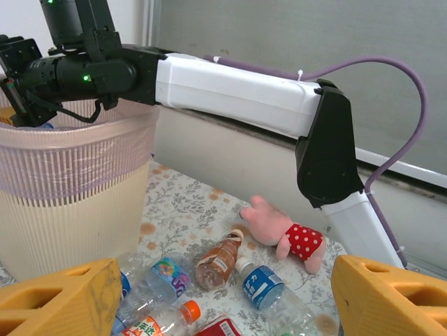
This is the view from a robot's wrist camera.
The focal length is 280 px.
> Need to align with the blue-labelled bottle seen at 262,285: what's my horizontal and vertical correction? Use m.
Right: 0.066 m, down: 0.305 m
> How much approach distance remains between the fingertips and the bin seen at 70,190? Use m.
~0.220 m
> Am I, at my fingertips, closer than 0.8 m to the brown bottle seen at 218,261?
Yes
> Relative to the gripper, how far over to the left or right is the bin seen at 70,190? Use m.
Left: 0.188 m
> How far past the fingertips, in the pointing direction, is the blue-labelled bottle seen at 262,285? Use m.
~0.264 m
